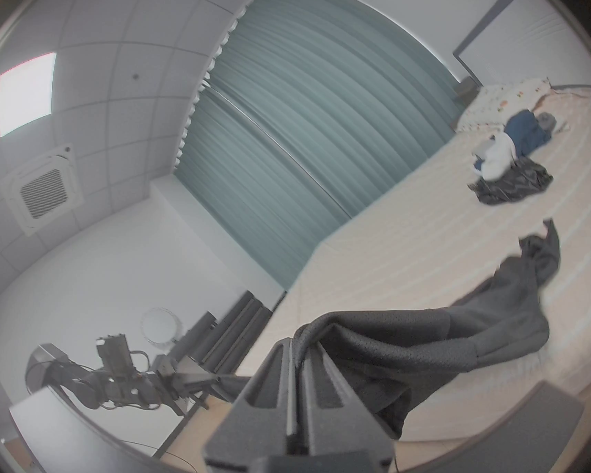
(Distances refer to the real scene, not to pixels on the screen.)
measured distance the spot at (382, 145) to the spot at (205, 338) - 2.86 m
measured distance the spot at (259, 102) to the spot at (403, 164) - 1.61 m
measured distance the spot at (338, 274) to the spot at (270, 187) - 1.57 m
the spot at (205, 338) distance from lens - 1.85 m
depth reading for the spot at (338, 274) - 0.88 m
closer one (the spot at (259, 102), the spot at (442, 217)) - the spot at (442, 217)
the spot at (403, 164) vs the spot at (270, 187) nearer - the spot at (403, 164)
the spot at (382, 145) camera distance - 1.46 m
